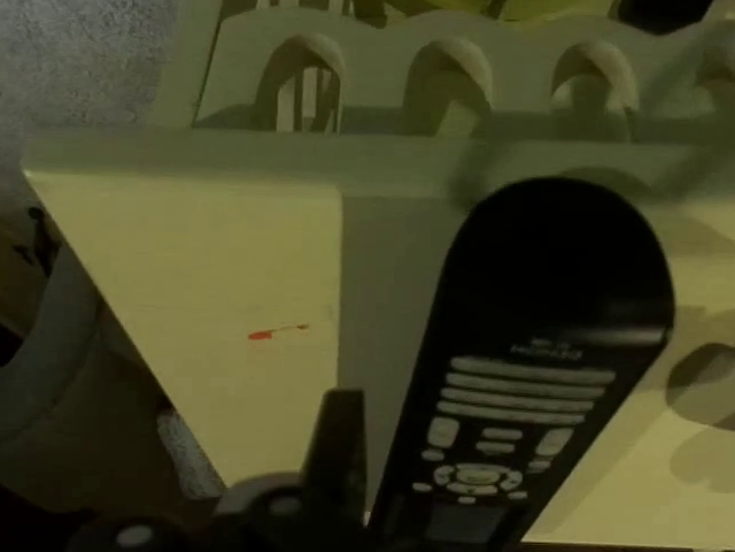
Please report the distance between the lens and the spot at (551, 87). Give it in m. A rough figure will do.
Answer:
0.22 metres
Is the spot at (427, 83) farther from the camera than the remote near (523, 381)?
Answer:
Yes
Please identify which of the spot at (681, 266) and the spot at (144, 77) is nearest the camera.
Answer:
The spot at (681, 266)
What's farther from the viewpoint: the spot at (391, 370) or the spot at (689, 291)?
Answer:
The spot at (391, 370)
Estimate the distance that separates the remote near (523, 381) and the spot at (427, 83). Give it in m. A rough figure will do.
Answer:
0.09 metres
